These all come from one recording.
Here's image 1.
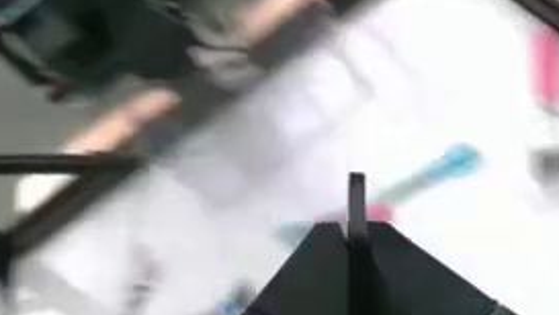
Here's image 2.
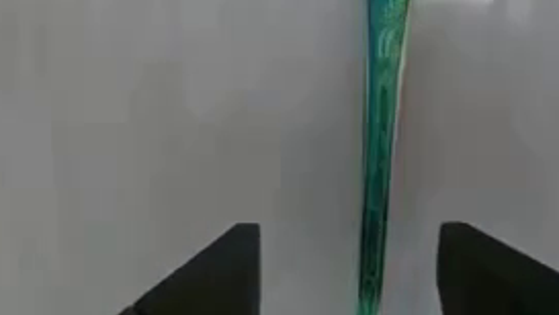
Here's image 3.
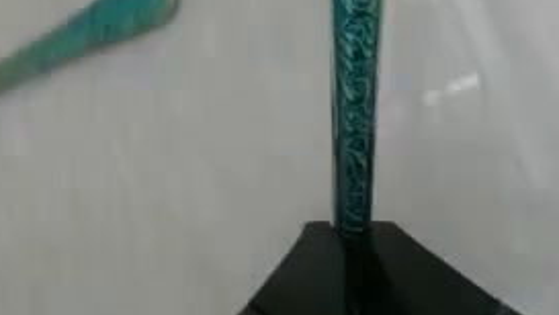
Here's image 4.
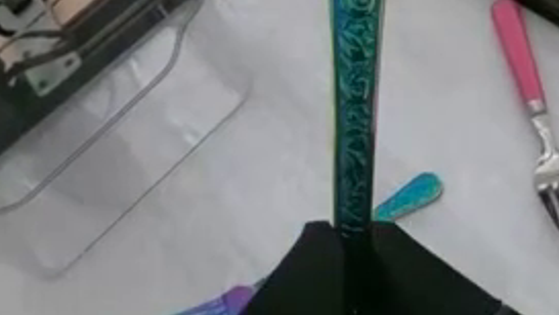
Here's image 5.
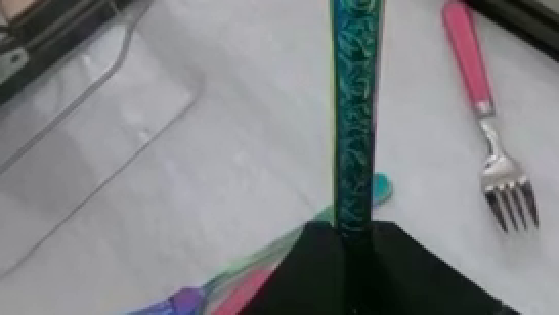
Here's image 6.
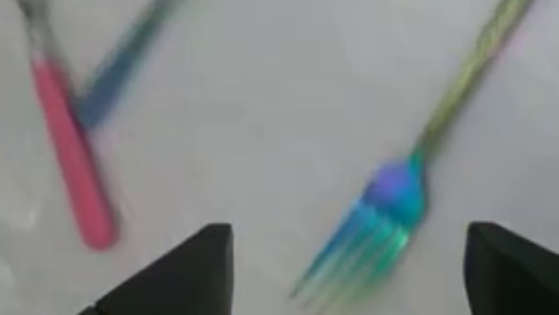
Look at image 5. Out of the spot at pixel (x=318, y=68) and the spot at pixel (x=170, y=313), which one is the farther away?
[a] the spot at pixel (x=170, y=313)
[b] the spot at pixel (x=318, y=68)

b

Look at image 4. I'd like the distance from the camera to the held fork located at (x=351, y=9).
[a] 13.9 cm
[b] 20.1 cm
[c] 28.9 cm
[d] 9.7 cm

d

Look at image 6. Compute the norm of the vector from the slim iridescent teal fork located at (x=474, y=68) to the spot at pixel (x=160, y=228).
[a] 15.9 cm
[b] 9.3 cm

a

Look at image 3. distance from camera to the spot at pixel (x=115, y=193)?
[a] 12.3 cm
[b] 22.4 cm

b

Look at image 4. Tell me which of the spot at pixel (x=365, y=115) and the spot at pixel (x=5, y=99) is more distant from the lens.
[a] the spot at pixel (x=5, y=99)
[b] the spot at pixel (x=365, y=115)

a

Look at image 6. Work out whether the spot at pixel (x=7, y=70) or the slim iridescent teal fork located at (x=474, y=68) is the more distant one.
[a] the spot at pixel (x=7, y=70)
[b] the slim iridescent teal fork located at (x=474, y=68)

a

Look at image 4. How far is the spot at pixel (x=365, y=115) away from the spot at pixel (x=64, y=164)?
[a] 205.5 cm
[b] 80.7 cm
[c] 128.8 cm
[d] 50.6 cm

d

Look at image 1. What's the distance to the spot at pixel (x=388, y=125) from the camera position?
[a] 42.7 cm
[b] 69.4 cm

b

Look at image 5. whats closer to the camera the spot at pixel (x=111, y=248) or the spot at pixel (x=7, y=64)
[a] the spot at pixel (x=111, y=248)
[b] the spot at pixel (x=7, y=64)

a

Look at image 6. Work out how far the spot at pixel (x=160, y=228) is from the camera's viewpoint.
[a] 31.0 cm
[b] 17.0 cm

a

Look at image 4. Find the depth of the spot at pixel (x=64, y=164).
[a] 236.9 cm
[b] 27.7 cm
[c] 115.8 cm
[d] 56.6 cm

d

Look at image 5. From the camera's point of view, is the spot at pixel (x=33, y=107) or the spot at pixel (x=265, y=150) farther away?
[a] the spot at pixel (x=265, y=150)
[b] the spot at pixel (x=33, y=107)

b

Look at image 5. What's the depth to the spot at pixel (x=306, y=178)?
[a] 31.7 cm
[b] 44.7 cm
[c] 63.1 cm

b

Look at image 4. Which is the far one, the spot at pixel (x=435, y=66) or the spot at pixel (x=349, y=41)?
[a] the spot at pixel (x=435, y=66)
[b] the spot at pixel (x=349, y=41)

a

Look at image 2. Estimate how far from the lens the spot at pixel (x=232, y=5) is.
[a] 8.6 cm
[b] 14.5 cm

b

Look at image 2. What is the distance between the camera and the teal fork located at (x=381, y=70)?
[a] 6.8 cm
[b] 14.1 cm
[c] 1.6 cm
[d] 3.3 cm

b

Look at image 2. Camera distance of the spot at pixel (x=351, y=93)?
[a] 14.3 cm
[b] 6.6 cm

a

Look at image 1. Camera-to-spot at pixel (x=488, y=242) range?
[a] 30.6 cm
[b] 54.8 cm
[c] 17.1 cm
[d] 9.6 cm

b

